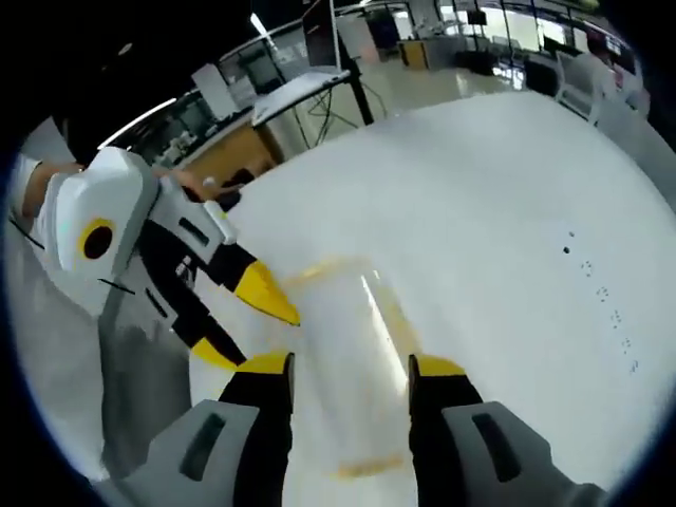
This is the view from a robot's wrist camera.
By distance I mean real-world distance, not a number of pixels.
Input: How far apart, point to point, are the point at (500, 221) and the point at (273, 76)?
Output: 218.5 inches
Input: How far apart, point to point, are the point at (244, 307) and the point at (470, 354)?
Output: 11.7 inches
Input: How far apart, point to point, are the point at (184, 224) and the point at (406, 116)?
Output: 21.8 inches
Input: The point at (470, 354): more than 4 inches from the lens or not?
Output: Yes
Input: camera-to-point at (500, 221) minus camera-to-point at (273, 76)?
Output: -132.7 inches
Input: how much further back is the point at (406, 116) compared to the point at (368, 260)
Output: 7.8 inches
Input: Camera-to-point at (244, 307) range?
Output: 11.9 inches
